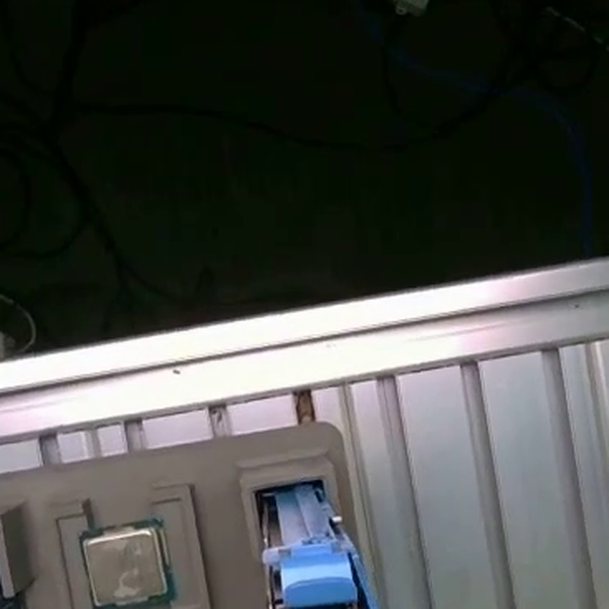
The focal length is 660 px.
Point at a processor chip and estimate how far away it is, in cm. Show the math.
Pixel: (123, 556)
Opposite edges: (119, 527), (134, 607)
Apparent size = sqrt((134 - 119)^2 + (607 - 527)^2) = 81 px
Actual size: about 3.6 cm
Depth = focal length * actual size / apparent size = 660 * 3.6 / 81 = 29.3 cm
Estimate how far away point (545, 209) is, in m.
1.143
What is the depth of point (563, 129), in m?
1.137
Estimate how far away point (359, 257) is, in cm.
113.3
